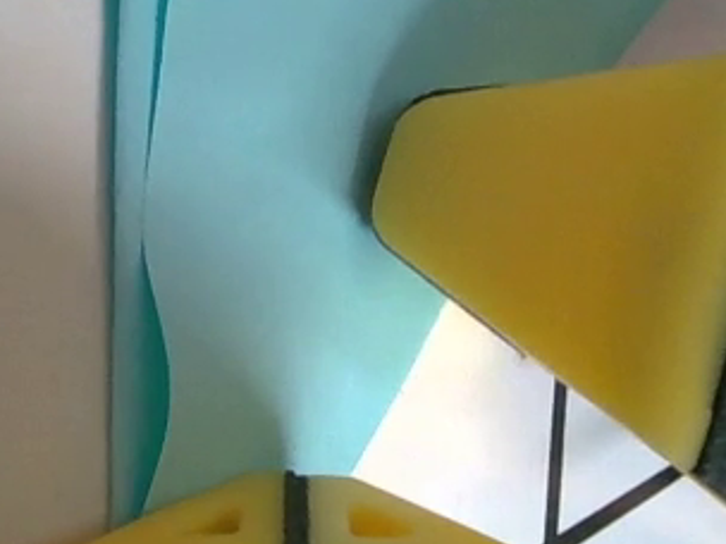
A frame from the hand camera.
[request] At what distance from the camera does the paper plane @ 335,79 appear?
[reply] 3.8 in
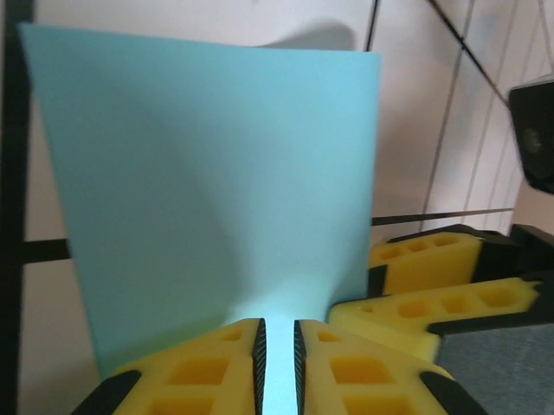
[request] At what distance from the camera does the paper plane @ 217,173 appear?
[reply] 3.3 in
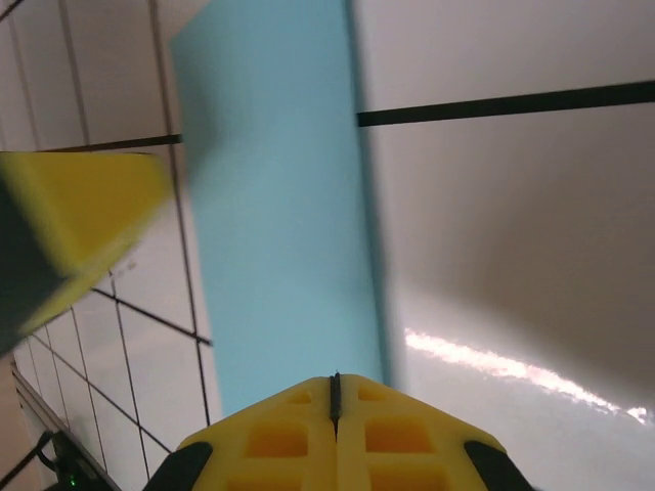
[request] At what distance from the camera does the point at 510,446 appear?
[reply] 4.3 in
